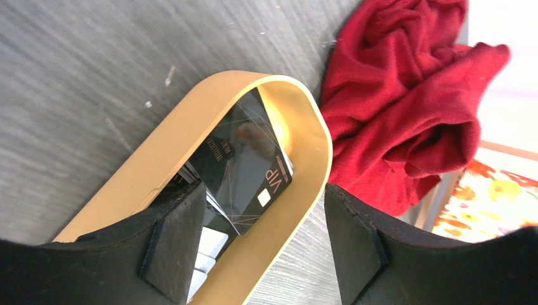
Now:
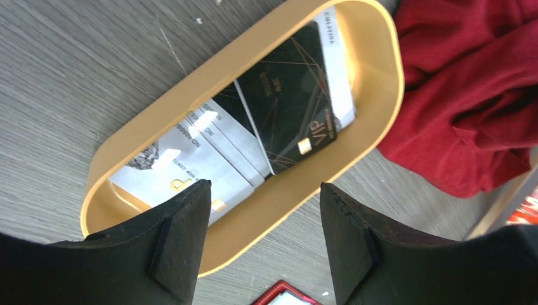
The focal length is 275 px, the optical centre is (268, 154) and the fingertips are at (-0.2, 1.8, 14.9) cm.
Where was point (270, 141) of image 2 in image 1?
[230, 204]
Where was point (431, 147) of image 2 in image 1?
[372, 180]
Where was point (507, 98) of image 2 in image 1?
[423, 135]
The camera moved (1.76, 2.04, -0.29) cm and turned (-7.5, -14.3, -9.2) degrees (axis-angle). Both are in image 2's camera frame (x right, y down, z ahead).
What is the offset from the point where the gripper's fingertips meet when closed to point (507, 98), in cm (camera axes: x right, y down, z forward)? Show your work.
Match in image 1: (423, 135)
Lens distortion: small
Corrected for the turn = (423, 135) rotated by (7.5, 14.3, 9.2) degrees = (538, 128)
Parallax in x = 538 - 507 = 31 px
Pixels from centre = 538 - 268 = 270 px
Depth = (focal length * move right - pixels from centre * move ahead) / parallax = (275 * 1.76 - 270 * (-0.29)) / 31 = (484 - (-78.3)) / 31 = 562.3 / 31 = 18.1 cm
Right of the camera ≈ 15.9 cm
Down from the camera ≈ -3.7 cm
Offset = (right, down, depth) - fingertips = (15.9, -3.7, 18.1) - (-0.2, 1.8, 14.9) = (16.1, -5.5, 3.2) cm
Between the fingers? no
